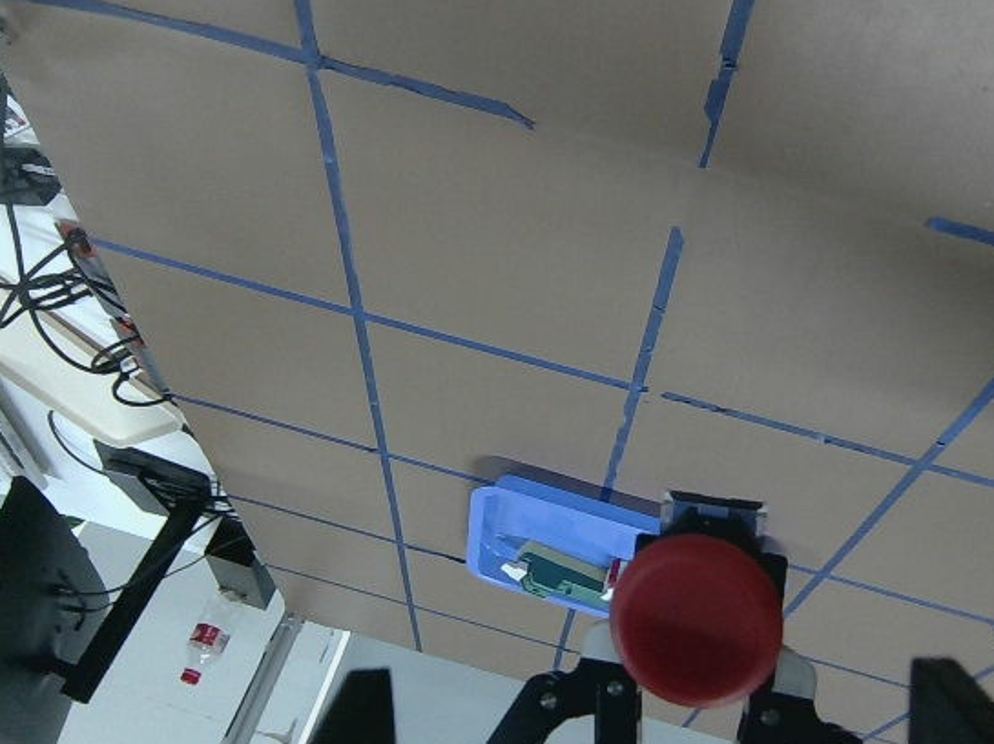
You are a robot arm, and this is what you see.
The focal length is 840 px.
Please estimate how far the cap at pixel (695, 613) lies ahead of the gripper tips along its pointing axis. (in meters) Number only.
0.04
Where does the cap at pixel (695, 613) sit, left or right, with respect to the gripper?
right
